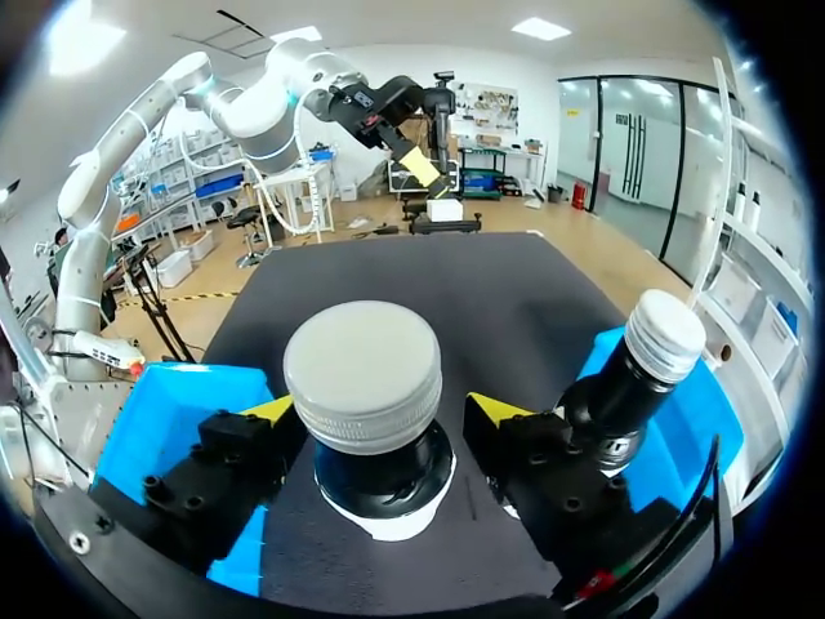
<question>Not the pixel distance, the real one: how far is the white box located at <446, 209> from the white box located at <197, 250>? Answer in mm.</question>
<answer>2549</answer>
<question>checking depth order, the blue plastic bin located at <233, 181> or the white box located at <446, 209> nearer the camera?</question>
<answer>white box</answer>
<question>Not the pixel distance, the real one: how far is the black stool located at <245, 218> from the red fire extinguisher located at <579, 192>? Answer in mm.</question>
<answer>4262</answer>
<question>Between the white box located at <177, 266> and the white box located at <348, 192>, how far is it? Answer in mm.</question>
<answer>2450</answer>
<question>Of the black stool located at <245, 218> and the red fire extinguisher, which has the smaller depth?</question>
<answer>black stool</answer>
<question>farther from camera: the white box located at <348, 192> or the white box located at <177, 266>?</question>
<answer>white box located at <348, 192></answer>
